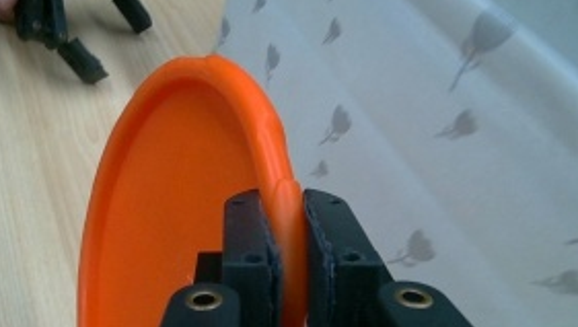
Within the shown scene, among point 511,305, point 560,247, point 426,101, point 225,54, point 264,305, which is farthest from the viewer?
point 225,54

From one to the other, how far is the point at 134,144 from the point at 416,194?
0.496 ft

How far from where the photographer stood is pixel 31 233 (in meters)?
0.277

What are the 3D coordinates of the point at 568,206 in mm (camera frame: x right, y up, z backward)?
(110, -17, -186)

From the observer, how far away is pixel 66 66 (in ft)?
1.279

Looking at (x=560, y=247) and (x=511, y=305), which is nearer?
(x=560, y=247)

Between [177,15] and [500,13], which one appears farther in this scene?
[177,15]

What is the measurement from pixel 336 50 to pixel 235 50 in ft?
0.479

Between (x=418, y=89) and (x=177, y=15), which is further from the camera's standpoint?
(x=177, y=15)

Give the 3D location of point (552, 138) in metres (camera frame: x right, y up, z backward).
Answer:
(0.104, 0.009, -0.188)

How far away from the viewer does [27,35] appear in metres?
0.334

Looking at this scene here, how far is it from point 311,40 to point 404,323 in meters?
0.269

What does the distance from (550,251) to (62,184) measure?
29.5 cm

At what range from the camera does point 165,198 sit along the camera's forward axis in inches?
7.42

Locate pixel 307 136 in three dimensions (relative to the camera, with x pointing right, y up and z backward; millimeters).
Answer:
(13, 19, -333)

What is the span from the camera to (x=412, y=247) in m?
0.261

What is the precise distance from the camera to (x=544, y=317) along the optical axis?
0.201 m

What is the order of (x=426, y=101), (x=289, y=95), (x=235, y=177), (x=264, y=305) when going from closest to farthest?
1. (x=264, y=305)
2. (x=235, y=177)
3. (x=426, y=101)
4. (x=289, y=95)

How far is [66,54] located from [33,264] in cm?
18.1

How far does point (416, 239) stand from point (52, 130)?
27.8 cm

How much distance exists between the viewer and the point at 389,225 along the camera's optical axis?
0.274 m

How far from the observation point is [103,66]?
38.1cm

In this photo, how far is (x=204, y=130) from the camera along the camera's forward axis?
17.0 cm
